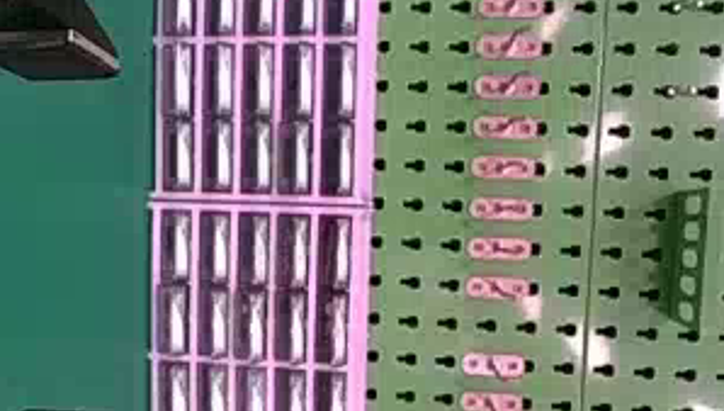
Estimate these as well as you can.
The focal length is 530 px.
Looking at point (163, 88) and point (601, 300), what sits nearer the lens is point (163, 88).
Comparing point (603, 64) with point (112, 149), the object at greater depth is point (603, 64).
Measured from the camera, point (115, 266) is 494 millimetres away.
